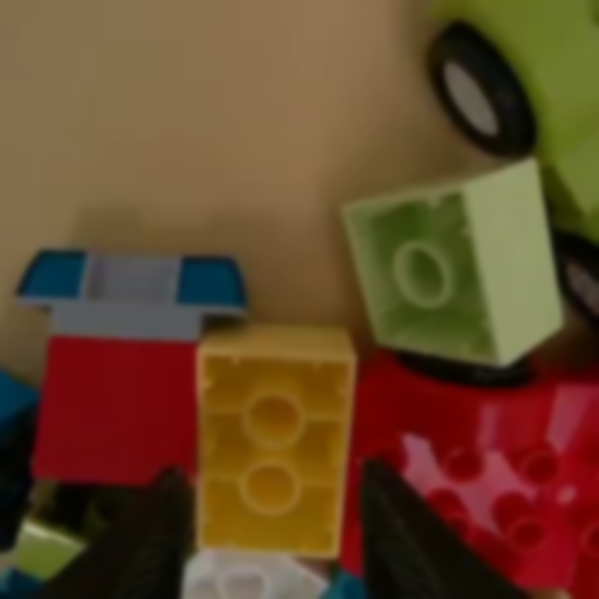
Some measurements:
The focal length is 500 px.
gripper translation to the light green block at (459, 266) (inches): 1.3 to the right, 1.6 up, 0.5 forward
